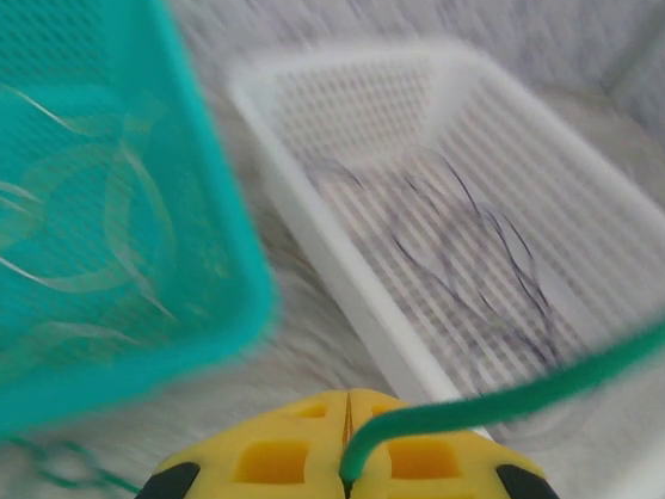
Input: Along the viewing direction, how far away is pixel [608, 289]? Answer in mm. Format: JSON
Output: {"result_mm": 378}
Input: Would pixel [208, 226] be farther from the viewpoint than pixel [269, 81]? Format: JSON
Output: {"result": false}
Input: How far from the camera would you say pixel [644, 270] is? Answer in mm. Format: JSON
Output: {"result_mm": 357}
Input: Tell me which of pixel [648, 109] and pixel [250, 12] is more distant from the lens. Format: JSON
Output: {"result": "pixel [648, 109]"}
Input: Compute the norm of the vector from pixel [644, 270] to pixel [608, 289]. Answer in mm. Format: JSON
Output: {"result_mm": 31}
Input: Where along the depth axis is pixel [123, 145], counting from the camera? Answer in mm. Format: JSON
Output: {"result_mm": 393}
